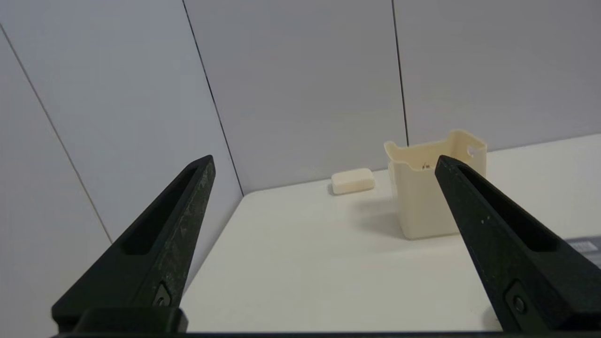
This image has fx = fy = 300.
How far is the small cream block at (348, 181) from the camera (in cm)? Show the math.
Actual size ≈ 8.8 cm
Edge pixels: (331, 185), (374, 177)
Size in the image = √((374 - 331)² + (185 - 177)²) = 44 px
Distance = focal length × actual size / size in the image = 300 × 8.8 / 44 = 60.0 cm
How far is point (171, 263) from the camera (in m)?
0.080
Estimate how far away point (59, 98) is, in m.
0.317
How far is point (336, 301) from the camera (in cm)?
37.9
